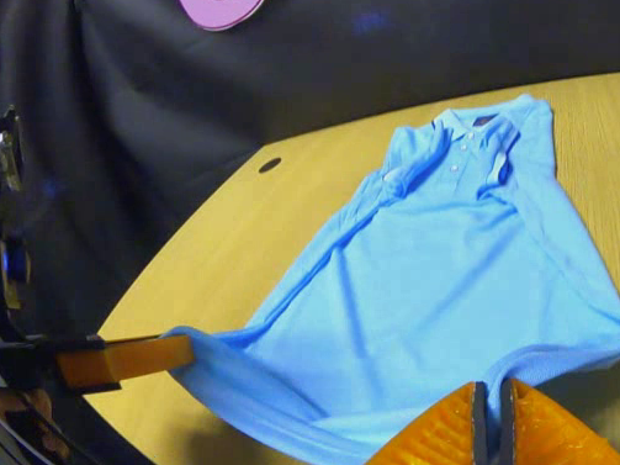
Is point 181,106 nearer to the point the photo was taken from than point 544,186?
No
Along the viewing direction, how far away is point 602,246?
24.8 centimetres
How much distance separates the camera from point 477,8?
50.3 centimetres
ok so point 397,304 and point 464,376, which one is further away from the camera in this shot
Point 397,304
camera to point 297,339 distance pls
36.3 centimetres
